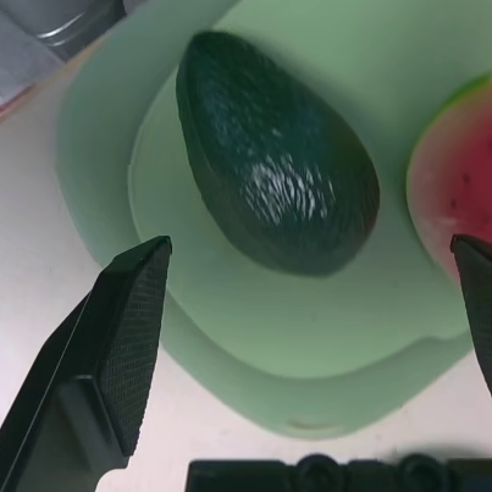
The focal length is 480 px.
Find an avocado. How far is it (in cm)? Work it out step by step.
Location: (272, 150)
Edges: (176, 78), (359, 248)
Span in pixels = √((359 - 176)² + (248 - 78)²) = 250 px
Actual span ≈ 8.7 cm
Distance = focal length × actual span / span in pixels = 480 × 8.7 / 250 = 16.7 cm
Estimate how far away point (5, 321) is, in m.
0.186
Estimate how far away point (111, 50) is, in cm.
16.9
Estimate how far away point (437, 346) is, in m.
0.237
